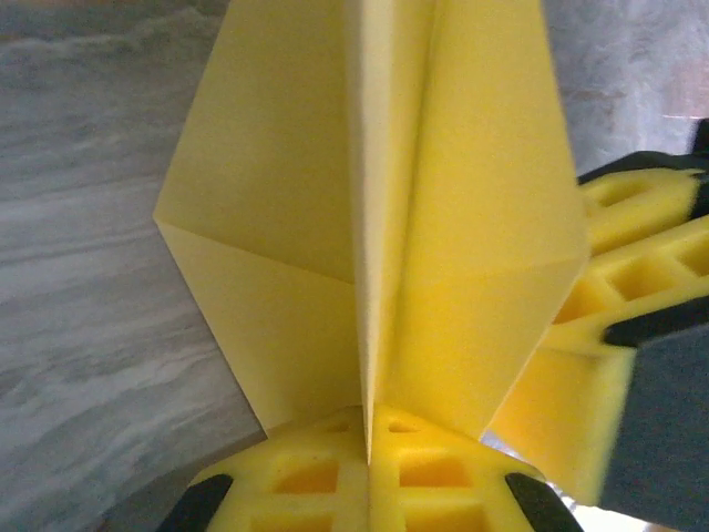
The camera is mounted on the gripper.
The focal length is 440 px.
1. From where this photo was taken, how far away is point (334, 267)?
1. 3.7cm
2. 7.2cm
2
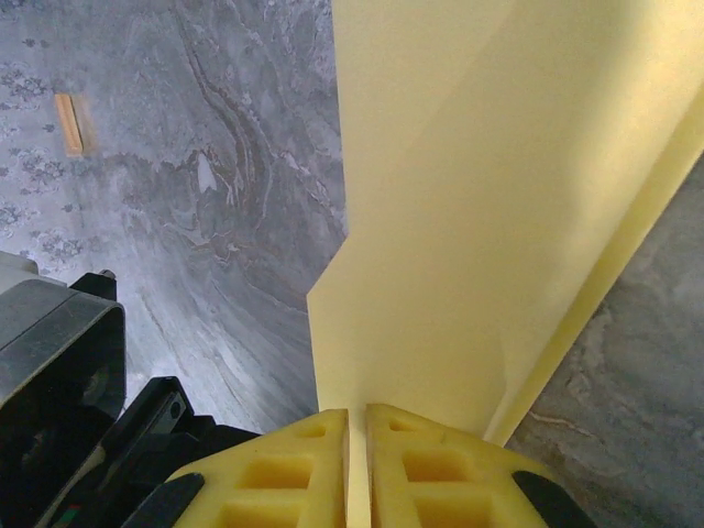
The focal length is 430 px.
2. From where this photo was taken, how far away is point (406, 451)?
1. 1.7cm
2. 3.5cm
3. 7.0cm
3
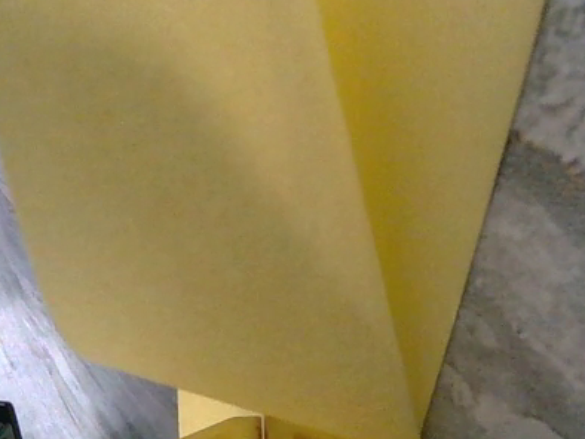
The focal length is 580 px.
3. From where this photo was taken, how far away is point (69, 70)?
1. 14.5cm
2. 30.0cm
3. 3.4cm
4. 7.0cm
4
